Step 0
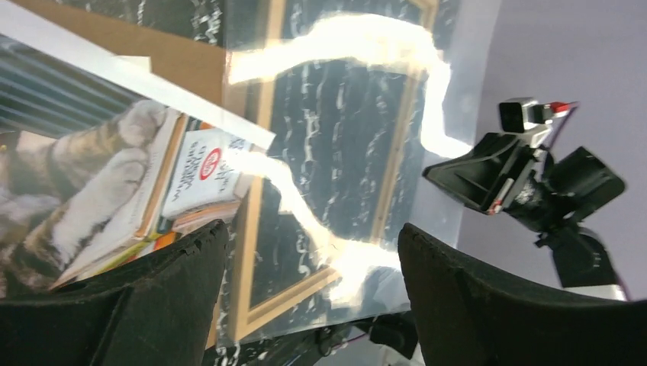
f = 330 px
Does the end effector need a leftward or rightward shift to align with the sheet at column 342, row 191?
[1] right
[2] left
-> 1
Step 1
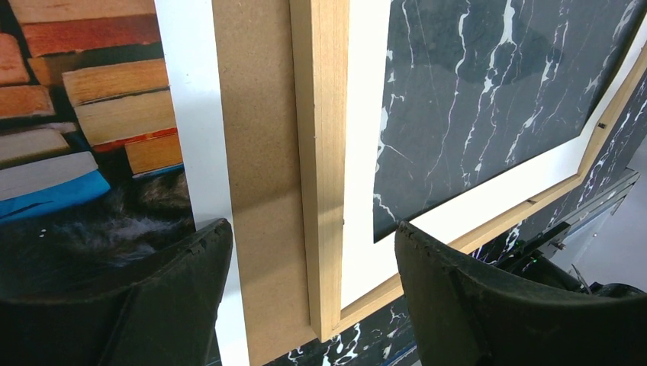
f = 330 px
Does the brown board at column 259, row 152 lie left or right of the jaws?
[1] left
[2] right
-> 1
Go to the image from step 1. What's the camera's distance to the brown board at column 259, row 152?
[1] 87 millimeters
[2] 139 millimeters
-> 2
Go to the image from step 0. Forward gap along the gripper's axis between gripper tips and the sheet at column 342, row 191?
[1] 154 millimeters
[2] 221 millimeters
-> 2
